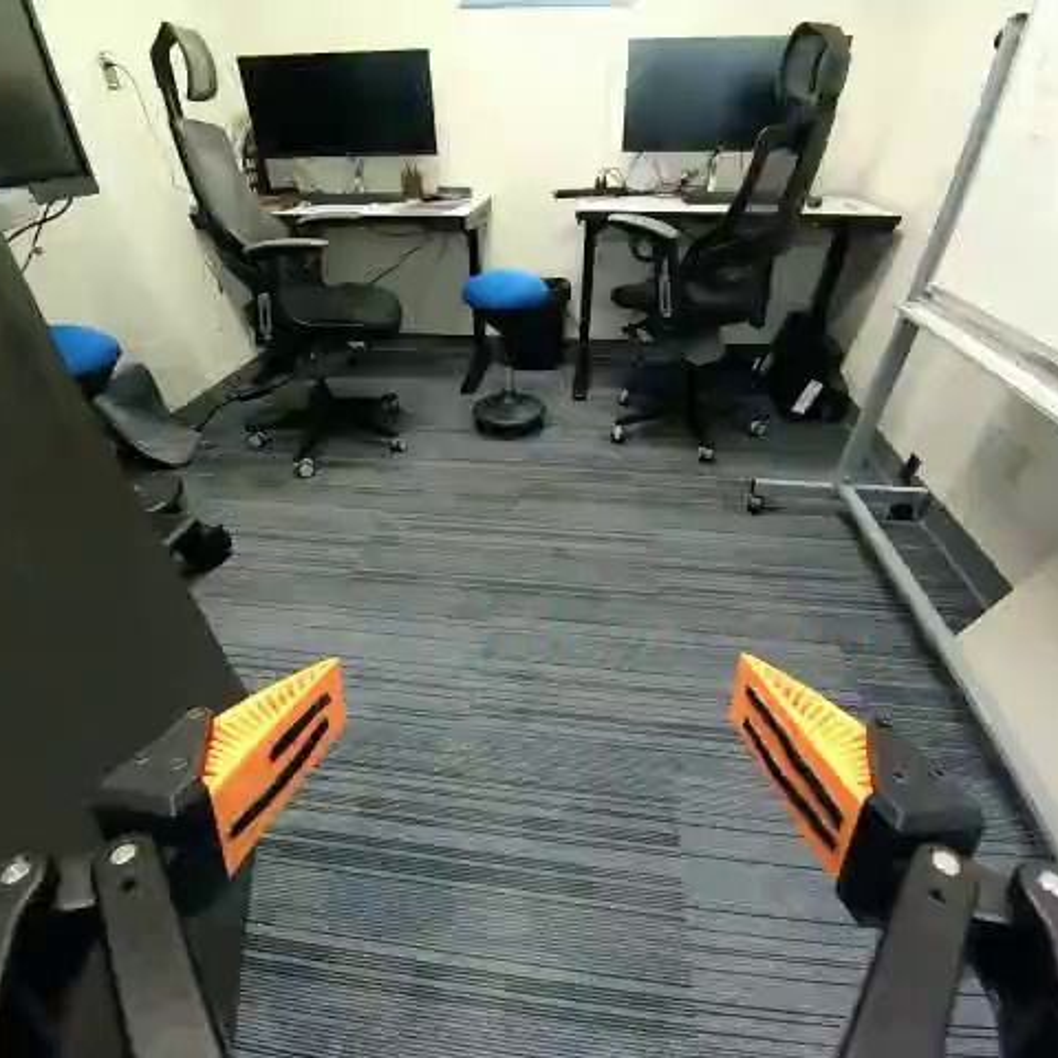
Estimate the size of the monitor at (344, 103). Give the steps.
Actual size ≈ 79.9 cm
Opposite edges: (250, 106), (433, 102)
Size in the image = sqrt((433 - 250)^2 + (106 - 102)^2) = 183 px
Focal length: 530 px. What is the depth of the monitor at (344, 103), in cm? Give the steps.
Depth = focal length * actual size / size in the image = 530 * 79.9 / 183 = 231.4 cm
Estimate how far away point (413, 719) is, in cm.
119.8
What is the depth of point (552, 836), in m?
1.001
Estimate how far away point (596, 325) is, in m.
2.865
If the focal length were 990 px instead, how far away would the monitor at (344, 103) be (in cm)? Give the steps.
Depth = focal length * actual size / size in the image = 990 * 79.9 / 183 = 432.2 cm
